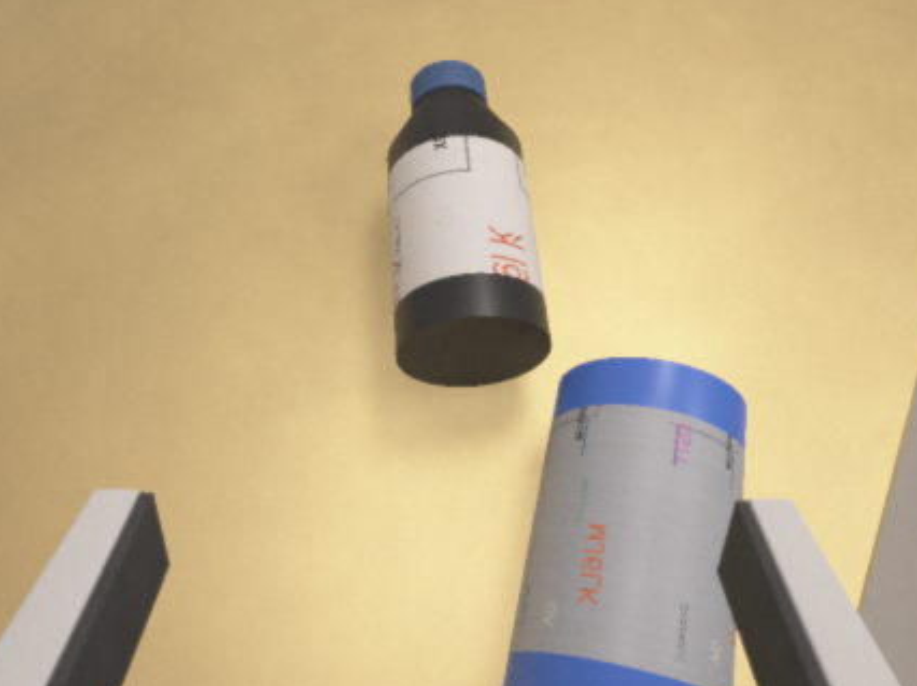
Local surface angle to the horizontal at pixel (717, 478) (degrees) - 35 degrees
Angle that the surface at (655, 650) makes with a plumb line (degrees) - 83 degrees
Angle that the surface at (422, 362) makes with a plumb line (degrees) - 0 degrees
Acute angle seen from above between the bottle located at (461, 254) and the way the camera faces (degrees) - 5 degrees
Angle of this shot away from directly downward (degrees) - 28 degrees
